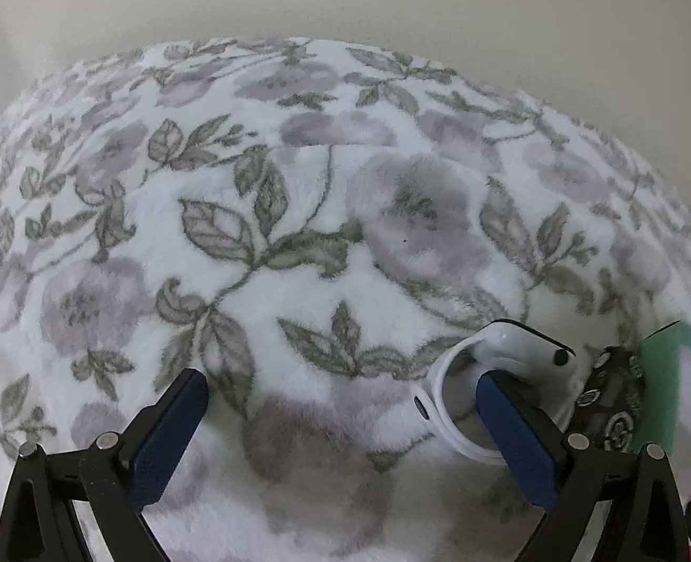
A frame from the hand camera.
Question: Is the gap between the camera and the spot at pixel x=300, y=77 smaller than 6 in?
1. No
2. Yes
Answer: 1.

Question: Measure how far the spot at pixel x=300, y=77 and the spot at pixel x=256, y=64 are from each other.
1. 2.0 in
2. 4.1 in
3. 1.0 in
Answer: 1.

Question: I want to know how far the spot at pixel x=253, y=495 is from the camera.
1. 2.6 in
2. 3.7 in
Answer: 2.

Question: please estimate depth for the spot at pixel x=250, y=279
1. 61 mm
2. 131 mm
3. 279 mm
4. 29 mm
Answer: 2.

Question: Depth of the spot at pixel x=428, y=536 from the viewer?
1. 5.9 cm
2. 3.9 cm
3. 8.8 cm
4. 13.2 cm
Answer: 3.

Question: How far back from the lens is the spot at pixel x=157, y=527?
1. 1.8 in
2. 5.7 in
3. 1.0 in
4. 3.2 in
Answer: 4.

